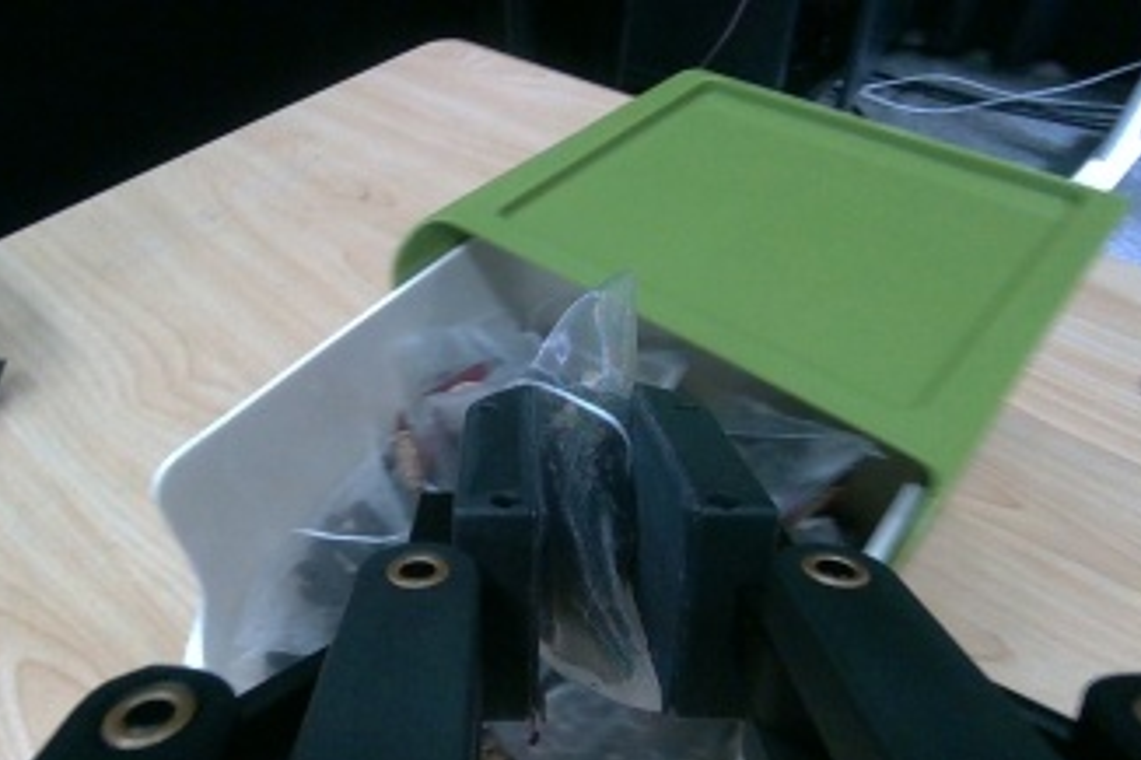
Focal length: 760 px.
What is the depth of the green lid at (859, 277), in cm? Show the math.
Actual size ≈ 13.5 cm
Edge pixels: (547, 152), (1031, 346)
Size in the image = √((1031 − 547)² + (346 − 152)²) = 521 px
Depth = focal length × actual size ÷ size in the image = 760 × 13.5 ÷ 521 = 19.7 cm
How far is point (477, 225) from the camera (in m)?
0.202
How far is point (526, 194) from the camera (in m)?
0.213
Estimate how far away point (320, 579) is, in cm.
19.2
